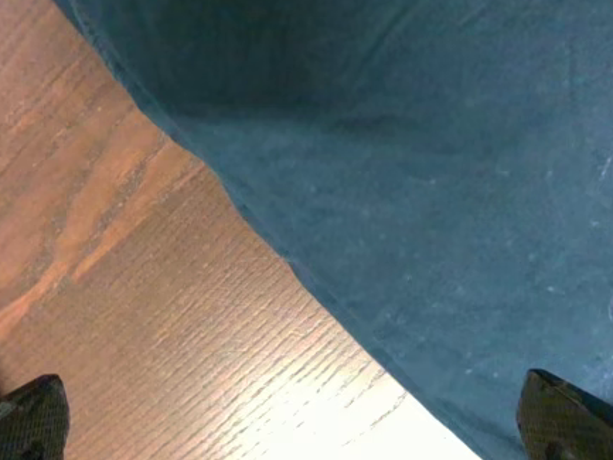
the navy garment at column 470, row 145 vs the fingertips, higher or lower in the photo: higher
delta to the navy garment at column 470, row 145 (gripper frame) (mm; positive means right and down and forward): +87, -22, +150
